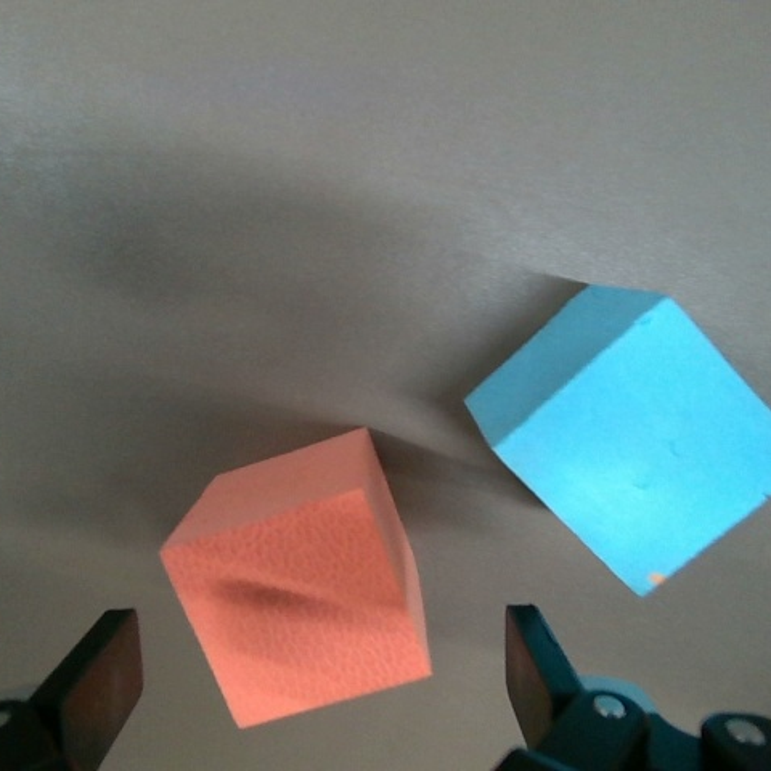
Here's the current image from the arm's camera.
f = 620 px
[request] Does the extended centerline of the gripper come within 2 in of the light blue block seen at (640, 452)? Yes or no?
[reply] No
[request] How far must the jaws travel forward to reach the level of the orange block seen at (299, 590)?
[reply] 0.6 cm
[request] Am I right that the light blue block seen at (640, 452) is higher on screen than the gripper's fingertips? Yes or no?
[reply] Yes
